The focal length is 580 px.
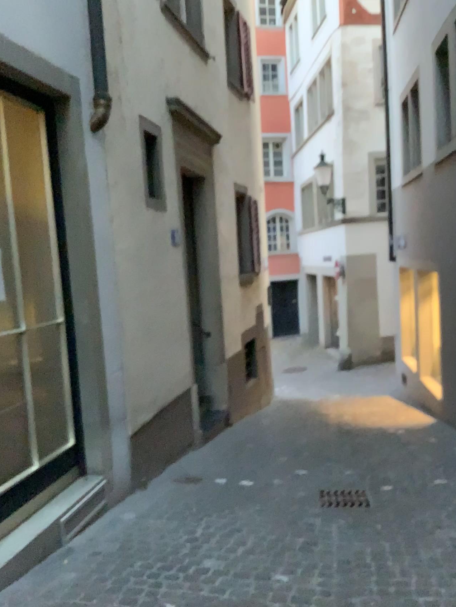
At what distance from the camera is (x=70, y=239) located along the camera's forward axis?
3.92 m

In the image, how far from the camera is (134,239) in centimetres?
462

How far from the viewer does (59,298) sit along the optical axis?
4.02 m

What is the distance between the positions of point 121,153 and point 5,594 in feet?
10.1

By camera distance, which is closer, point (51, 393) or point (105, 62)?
point (51, 393)

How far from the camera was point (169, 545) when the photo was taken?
336 cm

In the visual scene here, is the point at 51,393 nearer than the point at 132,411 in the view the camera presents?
Yes

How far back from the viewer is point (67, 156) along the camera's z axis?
12.7 ft

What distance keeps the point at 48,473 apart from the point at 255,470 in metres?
1.91

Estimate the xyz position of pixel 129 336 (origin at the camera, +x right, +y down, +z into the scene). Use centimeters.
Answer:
(-76, 25, 446)

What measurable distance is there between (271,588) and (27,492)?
4.93 ft

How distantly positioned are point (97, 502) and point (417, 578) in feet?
6.75

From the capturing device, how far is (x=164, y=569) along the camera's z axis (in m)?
3.05

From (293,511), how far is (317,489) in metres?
0.51

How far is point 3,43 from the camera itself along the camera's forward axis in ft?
9.91

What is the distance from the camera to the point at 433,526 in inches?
141

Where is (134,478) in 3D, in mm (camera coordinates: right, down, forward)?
(-715, 1346, 4435)

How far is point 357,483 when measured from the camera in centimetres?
451

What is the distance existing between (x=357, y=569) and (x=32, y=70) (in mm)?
3239

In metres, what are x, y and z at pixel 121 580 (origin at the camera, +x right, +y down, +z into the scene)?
(-0.54, 1.41, 2.93)
